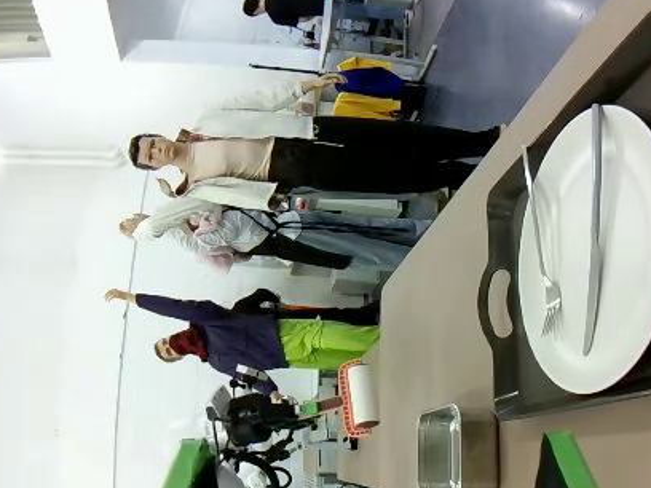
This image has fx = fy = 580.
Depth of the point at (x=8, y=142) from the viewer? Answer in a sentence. From the viewpoint of this photo, the point at (x=8, y=142) is 5.17 m away.
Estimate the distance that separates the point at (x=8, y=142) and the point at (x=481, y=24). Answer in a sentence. A string stretched from the point at (x=8, y=142) to the point at (x=481, y=24) would measure 4.58 m.
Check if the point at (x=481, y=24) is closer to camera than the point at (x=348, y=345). yes
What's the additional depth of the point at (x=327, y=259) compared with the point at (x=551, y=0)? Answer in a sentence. Along the viewing axis, the point at (x=327, y=259) lies beyond the point at (x=551, y=0) by 1.06 m.
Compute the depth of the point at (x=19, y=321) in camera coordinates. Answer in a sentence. From the viewpoint of this photo, the point at (x=19, y=321) is 5.21 m away.
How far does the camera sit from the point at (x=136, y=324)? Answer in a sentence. The z-distance from the camera to the point at (x=136, y=324) is 5.45 m.
